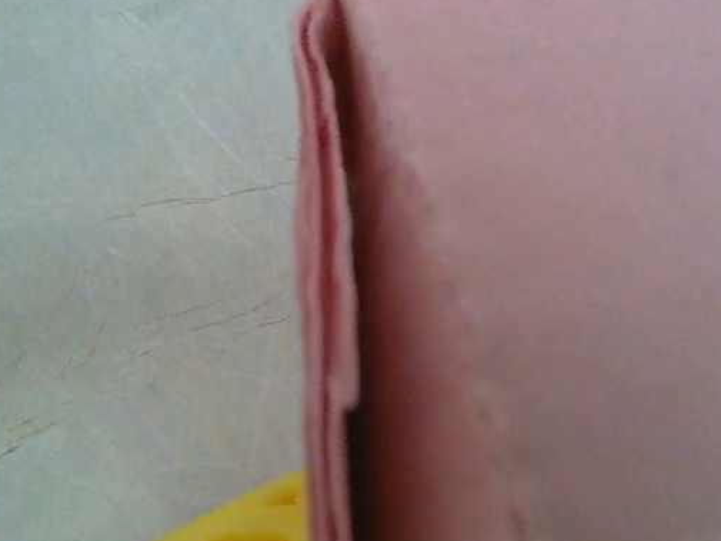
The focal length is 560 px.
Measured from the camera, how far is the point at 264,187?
15.4cm

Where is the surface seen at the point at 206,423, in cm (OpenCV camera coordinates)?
(-3.9, 3.9, 13.9)

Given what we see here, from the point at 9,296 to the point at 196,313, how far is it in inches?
1.65

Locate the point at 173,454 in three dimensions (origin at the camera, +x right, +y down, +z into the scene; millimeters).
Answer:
(-45, 45, 133)

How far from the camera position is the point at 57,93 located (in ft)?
0.387

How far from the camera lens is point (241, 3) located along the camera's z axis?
5.94 inches

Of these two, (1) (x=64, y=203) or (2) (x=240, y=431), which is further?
(2) (x=240, y=431)

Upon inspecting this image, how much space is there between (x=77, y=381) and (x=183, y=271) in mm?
35

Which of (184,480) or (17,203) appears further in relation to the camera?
(184,480)

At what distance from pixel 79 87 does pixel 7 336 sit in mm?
55

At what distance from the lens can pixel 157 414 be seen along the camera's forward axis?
13.0 centimetres

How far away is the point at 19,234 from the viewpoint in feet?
0.366

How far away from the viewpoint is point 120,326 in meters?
0.125

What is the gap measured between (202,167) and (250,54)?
36mm

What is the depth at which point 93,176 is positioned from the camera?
4.82 inches

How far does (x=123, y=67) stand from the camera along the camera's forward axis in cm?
12.8

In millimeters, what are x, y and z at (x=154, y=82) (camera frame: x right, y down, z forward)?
(-49, -45, 133)

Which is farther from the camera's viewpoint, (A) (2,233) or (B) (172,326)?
(B) (172,326)

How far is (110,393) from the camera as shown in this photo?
123 millimetres

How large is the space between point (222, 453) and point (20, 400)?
0.051 m
